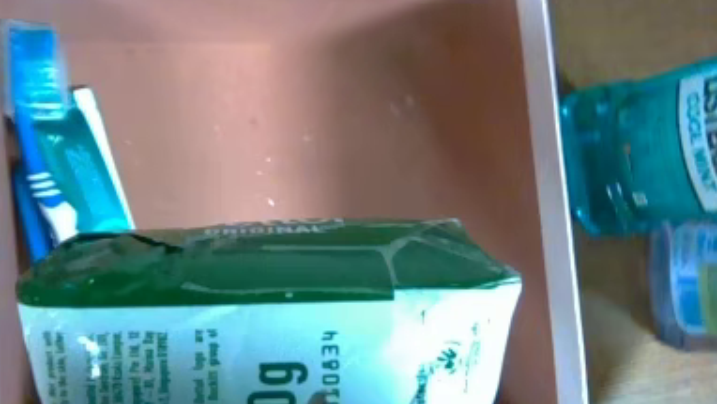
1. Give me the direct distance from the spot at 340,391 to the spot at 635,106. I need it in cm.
28.2 cm
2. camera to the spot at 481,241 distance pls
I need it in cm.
26.8 cm
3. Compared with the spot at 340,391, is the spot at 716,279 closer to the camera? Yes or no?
No
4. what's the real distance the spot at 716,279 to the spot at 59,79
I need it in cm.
32.2 cm
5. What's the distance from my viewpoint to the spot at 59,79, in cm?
22.3 cm
